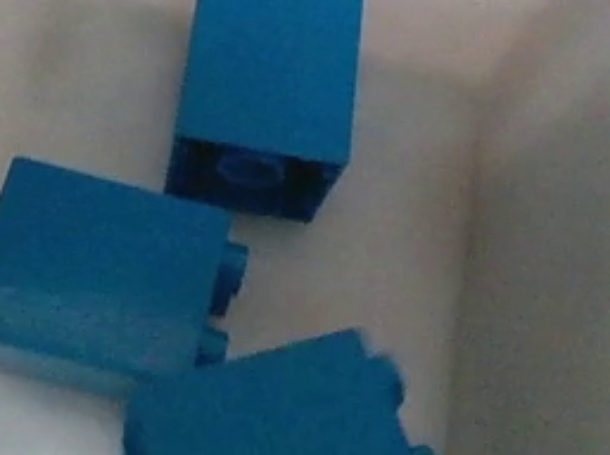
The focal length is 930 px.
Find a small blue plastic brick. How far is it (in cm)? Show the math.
Location: (271, 74)
Edges: (186, 73), (354, 102)
Size in the image = sqrt((354 - 186)^2 + (102 - 73)^2) = 170 px
Real size: about 3.1 cm
Distance from the camera = focal length * real size / size in the image = 930 * 3.1 / 170 = 17.0 cm
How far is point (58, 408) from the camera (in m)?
0.17
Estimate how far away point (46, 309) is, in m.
0.15
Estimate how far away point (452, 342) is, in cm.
19.1
